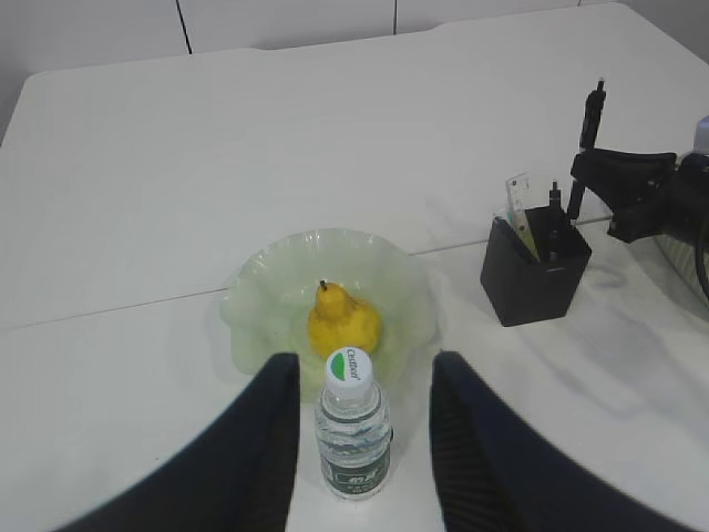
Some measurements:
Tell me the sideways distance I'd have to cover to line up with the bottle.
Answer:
5 mm left
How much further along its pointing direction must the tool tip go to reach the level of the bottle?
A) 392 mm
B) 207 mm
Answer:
B)
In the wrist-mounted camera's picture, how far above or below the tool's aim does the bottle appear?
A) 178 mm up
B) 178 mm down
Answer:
B)
